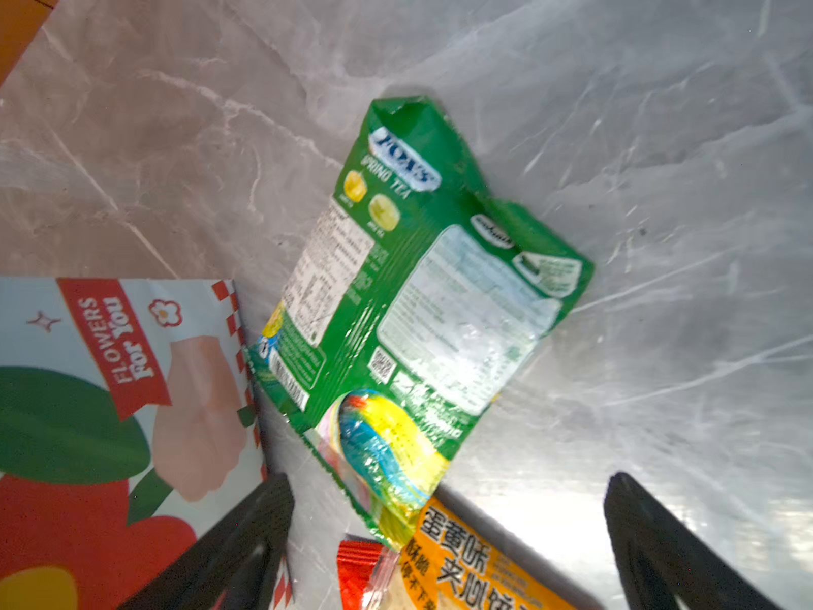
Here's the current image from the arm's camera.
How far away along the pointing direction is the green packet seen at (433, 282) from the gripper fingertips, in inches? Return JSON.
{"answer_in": 2.7}
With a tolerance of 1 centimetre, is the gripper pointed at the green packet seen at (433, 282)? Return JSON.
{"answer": false}
